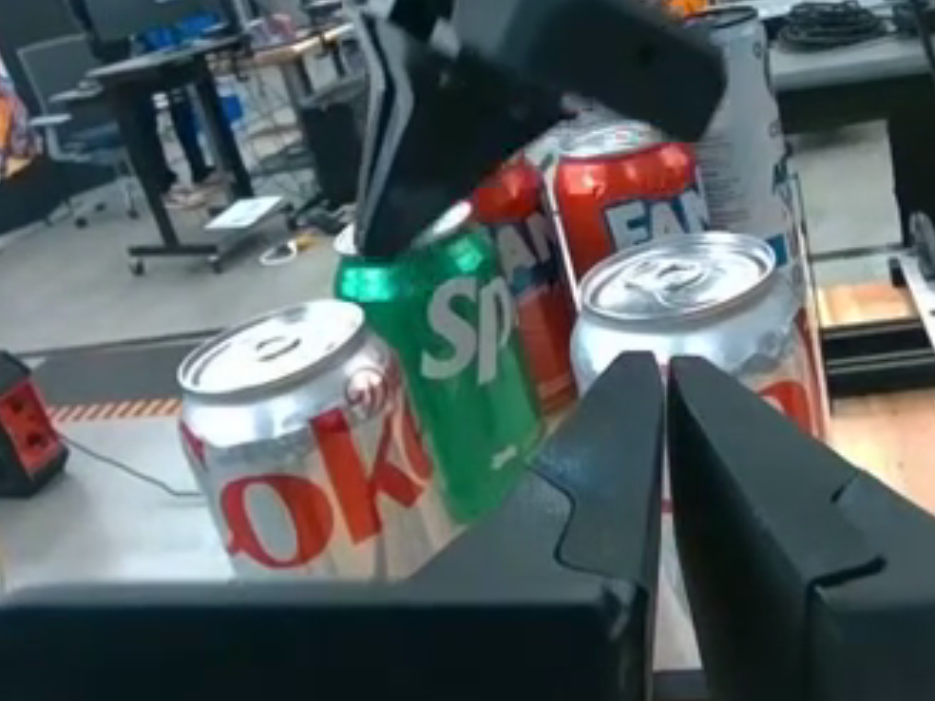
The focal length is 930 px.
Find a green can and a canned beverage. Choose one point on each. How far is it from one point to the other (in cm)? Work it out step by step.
Green can: at (434, 294), depth ≈ 32.6 cm
Canned beverage: at (306, 454), depth ≈ 24.5 cm
Offset in the image plane ≈ 4.3 cm
Depth offset = 32.6 - 24.5 = 8.1 cm
Distance = sqrt(offset in the image plane^2 + depth offset^2) = sqrt(4.3^2 + 8.1^2) = 9.2 cm
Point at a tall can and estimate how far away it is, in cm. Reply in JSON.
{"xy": [523, 246], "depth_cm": 40.9}
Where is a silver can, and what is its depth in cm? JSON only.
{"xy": [745, 163], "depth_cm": 43.3}
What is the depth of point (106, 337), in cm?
354.9
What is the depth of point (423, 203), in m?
0.279
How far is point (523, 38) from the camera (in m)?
0.191
